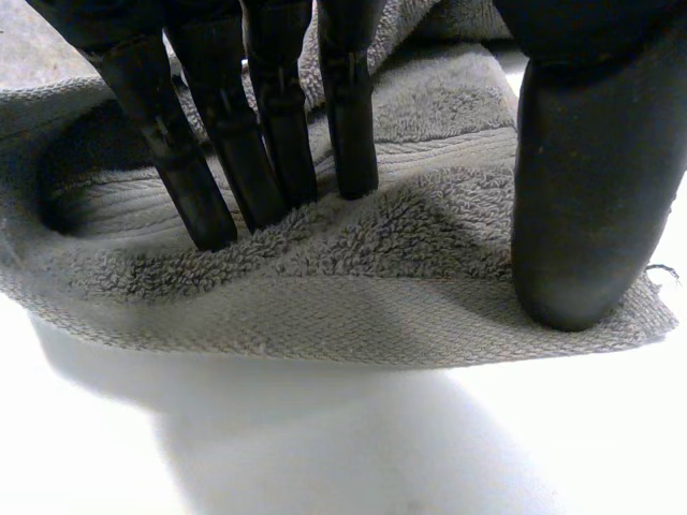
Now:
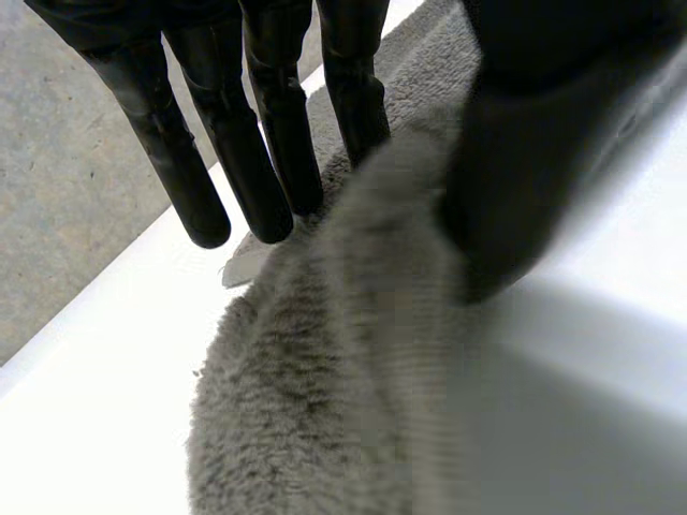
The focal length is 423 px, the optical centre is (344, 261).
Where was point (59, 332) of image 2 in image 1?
out of view
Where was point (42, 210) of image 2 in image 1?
out of view
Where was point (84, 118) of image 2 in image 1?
out of view
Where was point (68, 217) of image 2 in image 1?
out of view
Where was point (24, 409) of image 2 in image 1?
out of view
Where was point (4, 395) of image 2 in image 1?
out of view
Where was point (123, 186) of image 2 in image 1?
out of view
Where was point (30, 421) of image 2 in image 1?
out of view
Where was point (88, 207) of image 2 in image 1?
out of view
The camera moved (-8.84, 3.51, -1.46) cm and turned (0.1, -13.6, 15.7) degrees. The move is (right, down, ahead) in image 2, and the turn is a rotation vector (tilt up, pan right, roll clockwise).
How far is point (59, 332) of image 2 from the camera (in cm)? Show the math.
Same point in image 1: out of view, so can't triangulate
Depth ≈ 50.4 cm
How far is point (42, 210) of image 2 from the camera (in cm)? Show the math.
Same point in image 1: out of view, so can't triangulate
Depth ≈ 54.3 cm
